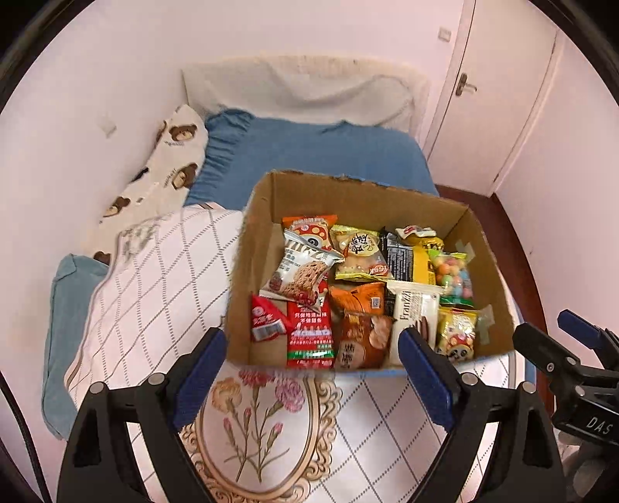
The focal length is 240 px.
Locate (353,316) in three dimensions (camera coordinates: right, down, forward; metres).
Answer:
(0.045, 0.059, 0.253)

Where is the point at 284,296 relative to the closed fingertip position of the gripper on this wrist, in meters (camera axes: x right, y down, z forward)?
(-0.034, 0.010, 0.169)

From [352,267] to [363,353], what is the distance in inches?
4.54

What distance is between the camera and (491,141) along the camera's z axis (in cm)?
129.5

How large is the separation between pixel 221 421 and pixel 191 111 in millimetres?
1466

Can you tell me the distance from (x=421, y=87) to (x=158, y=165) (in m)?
1.543

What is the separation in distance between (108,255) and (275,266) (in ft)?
2.529

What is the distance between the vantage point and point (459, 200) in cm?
167.5

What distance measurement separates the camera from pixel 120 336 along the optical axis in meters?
0.284

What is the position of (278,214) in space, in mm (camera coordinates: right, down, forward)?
(-52, -74, 370)

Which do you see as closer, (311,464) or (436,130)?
(311,464)

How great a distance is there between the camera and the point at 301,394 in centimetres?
26.8

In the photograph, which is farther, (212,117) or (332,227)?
(212,117)

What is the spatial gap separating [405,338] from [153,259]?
0.411m

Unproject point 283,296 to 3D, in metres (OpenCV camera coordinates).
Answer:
(-0.035, 0.044, 0.299)

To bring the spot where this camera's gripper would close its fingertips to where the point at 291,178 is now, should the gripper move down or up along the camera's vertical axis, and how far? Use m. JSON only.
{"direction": "up", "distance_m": 0.149}

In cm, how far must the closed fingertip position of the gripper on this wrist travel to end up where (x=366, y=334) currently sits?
14.5

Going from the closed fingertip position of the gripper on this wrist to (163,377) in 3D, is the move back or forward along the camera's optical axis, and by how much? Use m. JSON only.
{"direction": "back", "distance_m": 0.063}

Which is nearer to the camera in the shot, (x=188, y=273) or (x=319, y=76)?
(x=188, y=273)

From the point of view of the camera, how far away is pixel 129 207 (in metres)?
0.792

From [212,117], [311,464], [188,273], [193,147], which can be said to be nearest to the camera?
[311,464]

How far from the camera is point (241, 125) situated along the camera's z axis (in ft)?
3.980

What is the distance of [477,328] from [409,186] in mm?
886

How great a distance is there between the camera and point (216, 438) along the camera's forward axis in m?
0.230

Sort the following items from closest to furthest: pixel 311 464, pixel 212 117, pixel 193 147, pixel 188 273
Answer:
1. pixel 311 464
2. pixel 188 273
3. pixel 193 147
4. pixel 212 117

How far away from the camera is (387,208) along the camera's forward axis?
0.349 metres

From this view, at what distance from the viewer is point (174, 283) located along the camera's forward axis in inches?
13.09
